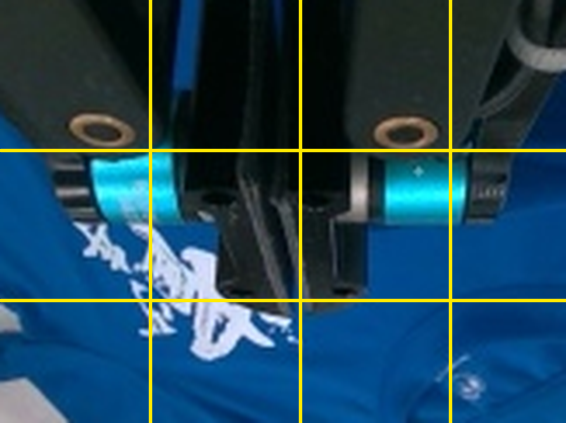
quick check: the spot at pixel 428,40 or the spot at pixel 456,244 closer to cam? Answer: the spot at pixel 428,40
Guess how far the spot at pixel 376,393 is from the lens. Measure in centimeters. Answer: about 27.6 cm
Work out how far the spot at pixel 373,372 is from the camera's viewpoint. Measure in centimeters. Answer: about 27.2 cm
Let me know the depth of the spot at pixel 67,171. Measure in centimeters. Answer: about 9.6 cm
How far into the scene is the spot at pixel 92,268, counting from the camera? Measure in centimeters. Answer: about 31.9 cm
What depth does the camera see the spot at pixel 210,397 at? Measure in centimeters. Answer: about 33.1 cm
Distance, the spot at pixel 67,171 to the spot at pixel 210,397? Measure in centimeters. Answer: about 25.0 cm
